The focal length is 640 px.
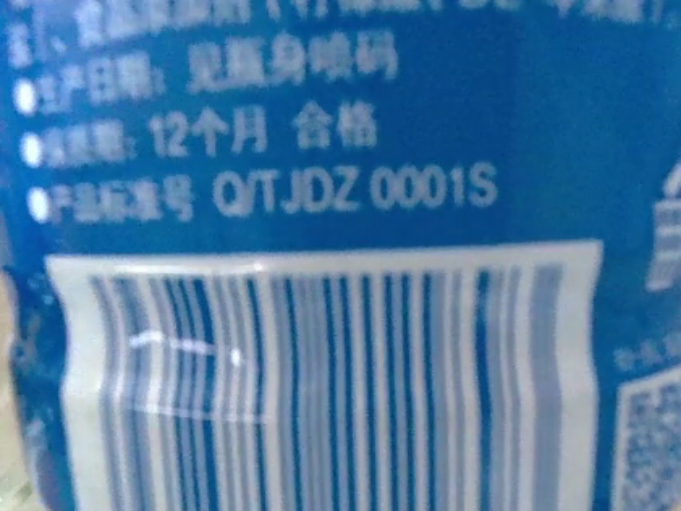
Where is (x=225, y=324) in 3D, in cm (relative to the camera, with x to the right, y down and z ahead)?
(-1.0, 0.6, 5.4)

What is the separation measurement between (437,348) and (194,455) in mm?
23

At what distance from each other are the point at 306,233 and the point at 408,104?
0.01m

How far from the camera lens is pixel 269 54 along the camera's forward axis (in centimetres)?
5.1

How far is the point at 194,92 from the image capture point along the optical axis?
53 millimetres

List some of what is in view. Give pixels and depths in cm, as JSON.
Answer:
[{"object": "blue-labelled bottle", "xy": [340, 159], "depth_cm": 5.2}]

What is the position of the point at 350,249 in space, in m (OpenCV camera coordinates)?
(0.001, 0.000, 0.052)

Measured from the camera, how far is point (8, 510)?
0.38 m

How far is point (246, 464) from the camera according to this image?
0.05m

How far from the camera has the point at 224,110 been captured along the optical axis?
0.171 feet

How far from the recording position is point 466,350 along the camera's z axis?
0.05 metres

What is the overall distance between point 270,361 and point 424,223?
0.056 ft

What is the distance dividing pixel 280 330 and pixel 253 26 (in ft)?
0.08

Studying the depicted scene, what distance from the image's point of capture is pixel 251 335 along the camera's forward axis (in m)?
0.05

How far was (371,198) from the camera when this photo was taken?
52mm
